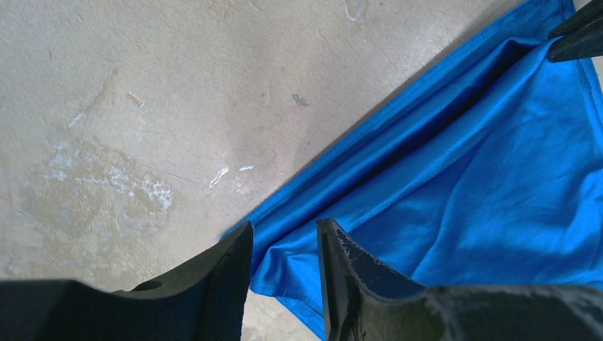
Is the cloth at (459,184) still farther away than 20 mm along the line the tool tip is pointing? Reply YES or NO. YES.
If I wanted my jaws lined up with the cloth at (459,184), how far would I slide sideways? 0.108 m right.
